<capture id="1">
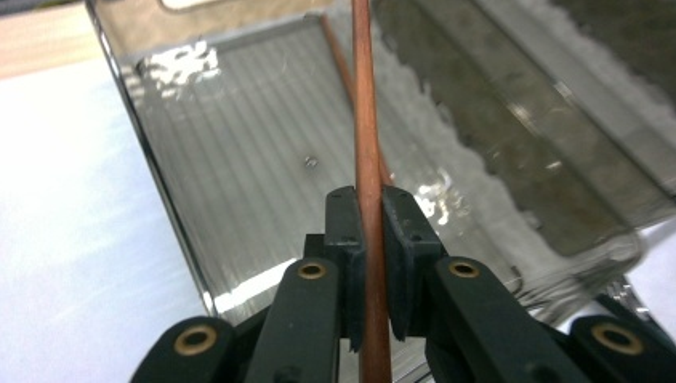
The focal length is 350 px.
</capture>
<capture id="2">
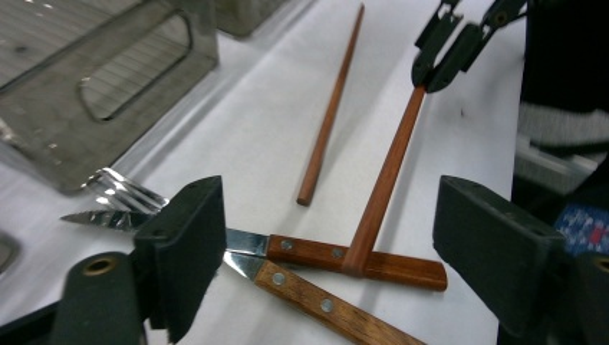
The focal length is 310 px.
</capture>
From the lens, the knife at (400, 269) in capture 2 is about 165 millimeters away.
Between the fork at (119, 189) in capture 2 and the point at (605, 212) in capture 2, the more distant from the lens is the point at (605, 212) in capture 2.
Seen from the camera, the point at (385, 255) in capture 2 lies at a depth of 169 millimeters.
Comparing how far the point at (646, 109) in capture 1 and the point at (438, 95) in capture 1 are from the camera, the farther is the point at (646, 109) in capture 1.
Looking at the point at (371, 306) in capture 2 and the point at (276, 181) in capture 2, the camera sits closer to the point at (371, 306) in capture 2.
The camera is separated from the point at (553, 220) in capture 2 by 238 millimeters.
